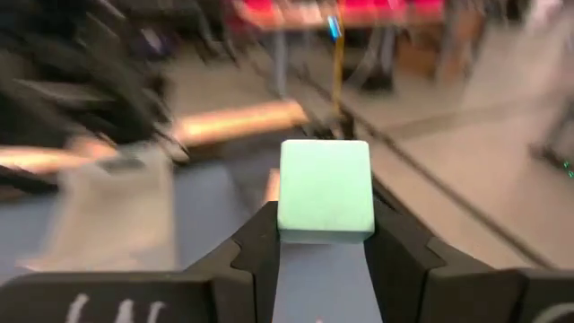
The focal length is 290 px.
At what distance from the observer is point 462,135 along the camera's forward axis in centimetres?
235.4

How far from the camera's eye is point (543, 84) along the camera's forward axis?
127.12 inches

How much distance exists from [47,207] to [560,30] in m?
6.64

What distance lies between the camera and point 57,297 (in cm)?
3.6

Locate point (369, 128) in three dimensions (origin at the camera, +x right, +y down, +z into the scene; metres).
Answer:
(0.685, -0.291, 2.412)

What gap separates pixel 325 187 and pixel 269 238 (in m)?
0.03

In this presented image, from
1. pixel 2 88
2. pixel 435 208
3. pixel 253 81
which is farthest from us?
pixel 253 81

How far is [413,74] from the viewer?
136.35 inches

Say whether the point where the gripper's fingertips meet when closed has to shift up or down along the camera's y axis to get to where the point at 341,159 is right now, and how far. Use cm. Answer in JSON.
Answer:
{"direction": "up", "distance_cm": 2.0}

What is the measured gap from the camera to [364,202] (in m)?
0.09

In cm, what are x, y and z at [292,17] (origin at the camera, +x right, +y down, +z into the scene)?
(4.1, -109.7, 217.0)

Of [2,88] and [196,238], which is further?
[196,238]

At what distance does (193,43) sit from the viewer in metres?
3.53

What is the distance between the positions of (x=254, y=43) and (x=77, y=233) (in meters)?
3.69

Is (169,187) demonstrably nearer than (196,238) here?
No

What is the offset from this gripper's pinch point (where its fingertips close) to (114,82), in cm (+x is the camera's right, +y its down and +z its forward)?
(-14.6, -8.2, 11.7)

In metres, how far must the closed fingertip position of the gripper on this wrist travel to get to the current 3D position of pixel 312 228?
0.02

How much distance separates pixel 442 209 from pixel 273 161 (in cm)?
148.2

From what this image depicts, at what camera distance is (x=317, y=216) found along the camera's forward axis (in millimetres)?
90

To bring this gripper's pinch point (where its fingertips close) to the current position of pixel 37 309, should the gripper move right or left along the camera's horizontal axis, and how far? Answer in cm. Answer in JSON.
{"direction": "left", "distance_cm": 4.2}

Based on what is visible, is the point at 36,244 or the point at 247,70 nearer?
the point at 36,244

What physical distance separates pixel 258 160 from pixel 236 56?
11.441 ft

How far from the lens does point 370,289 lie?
352mm

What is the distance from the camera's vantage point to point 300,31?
3136mm

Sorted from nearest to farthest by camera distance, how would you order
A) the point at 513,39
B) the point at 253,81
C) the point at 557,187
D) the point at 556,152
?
the point at 557,187 → the point at 556,152 → the point at 253,81 → the point at 513,39

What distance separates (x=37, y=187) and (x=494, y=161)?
8.095 feet

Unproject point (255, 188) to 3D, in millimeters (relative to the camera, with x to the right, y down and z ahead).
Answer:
(-53, 41, 477)
